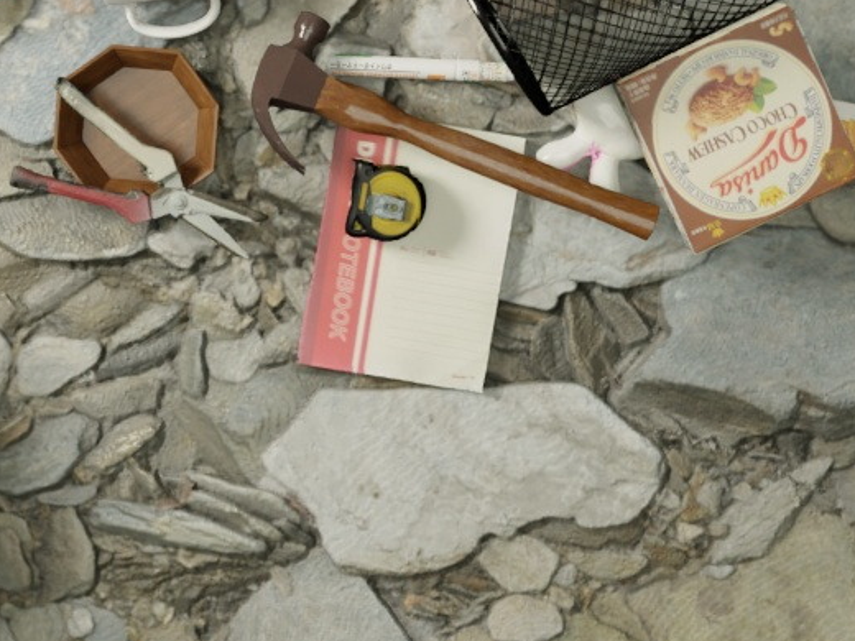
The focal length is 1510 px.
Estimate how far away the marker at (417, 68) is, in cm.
117.8
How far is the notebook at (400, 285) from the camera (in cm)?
119.7
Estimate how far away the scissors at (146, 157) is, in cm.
115.0
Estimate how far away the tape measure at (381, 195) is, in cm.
116.8
